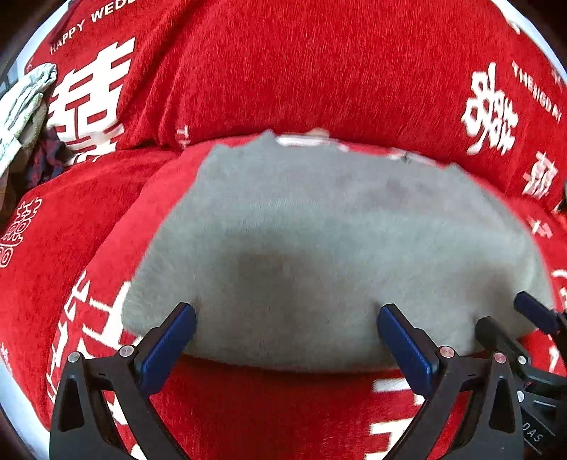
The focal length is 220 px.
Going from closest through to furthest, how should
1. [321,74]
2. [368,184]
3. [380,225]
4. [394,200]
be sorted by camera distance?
[380,225], [394,200], [368,184], [321,74]

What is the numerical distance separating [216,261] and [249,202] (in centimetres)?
5.6

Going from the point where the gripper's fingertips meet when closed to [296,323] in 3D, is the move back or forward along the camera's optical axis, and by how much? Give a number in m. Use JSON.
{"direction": "back", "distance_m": 0.022}

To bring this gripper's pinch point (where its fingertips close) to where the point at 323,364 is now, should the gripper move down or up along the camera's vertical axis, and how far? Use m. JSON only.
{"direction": "down", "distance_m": 0.028}

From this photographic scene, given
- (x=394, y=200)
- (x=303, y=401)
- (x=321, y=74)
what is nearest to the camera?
(x=303, y=401)

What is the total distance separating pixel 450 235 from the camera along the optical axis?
0.144 metres

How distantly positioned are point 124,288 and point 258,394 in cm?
12.2

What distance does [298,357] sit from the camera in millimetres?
98

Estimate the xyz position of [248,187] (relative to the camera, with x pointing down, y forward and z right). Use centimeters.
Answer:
(-4.6, 18.0, -3.2)

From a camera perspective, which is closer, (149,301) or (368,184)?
(149,301)

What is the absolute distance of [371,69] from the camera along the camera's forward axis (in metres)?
0.226

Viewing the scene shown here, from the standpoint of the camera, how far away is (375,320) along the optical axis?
0.109 metres

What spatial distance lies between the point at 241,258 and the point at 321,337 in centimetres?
6.6

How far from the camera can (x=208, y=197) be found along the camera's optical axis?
0.547ft

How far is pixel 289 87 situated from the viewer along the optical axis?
264mm

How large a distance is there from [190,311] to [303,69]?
0.323 meters

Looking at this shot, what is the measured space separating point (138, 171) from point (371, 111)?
0.390 metres

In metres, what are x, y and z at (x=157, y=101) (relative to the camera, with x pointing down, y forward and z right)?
(-0.251, 0.284, -0.230)

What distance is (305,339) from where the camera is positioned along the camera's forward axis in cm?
10.3

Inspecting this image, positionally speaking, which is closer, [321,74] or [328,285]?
[328,285]

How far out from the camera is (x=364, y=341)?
0.102 meters

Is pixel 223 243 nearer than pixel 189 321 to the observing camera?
No

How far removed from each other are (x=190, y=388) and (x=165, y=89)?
426mm

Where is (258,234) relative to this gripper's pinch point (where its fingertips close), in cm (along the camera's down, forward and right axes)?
(-3.9, 1.1, -1.8)

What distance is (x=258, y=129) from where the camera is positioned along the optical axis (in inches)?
12.91

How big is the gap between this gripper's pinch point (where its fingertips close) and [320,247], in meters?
0.039

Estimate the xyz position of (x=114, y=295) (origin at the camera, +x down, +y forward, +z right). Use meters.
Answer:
(0.042, 0.125, -0.130)
